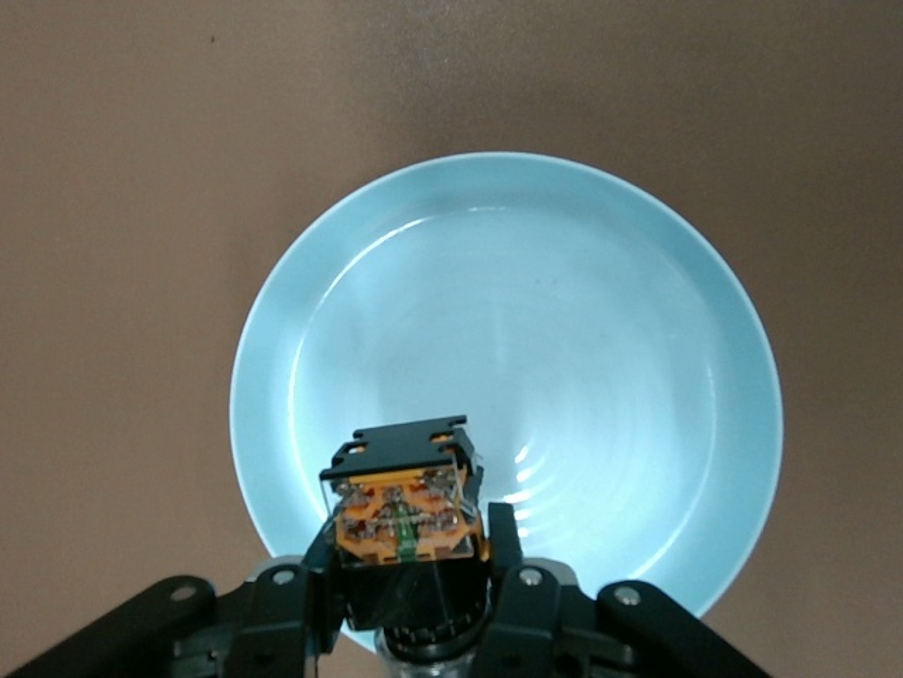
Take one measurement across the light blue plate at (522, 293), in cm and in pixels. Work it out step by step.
Real span ~ 17.8 cm
Edge pixels: (245, 332), (778, 407)
Span in the image = sqrt((778 - 245)**2 + (407 - 332)**2) = 538 px
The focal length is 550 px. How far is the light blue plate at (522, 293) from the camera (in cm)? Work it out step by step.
Depth = focal length * real span / span in the image = 550 * 17.8 / 538 = 18.2 cm
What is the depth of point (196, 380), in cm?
21.6
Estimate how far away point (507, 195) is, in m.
0.18
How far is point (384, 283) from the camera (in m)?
0.19
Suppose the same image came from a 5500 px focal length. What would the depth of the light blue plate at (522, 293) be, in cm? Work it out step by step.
Depth = focal length * real span / span in the image = 5500 * 17.8 / 538 = 182.0 cm
